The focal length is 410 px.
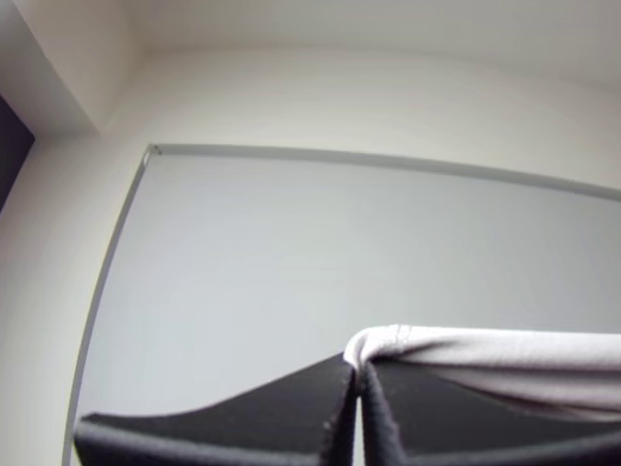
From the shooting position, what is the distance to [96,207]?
1006mm

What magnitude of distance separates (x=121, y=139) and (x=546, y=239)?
3.732 feet

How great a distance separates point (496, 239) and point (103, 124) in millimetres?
1148

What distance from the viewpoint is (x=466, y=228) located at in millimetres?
806

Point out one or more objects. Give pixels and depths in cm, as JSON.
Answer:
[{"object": "whiteboard", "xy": [431, 246], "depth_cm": 80.3}]

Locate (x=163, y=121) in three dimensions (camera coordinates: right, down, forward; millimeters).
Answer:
(-421, -314, 1085)

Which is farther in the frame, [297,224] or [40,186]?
[40,186]

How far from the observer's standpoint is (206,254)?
2.896ft

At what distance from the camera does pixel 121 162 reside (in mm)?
1053

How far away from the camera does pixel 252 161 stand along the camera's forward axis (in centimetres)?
97.1

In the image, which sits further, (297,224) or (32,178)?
(32,178)

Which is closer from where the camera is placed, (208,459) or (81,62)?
(208,459)

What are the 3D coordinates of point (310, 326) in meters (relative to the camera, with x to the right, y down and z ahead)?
(-0.002, 0.179, 0.777)

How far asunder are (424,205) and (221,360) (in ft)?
1.728

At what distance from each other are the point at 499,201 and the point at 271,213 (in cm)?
49.7

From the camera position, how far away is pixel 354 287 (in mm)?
796

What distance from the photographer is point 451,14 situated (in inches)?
35.32

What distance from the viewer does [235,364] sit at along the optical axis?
77.0 cm
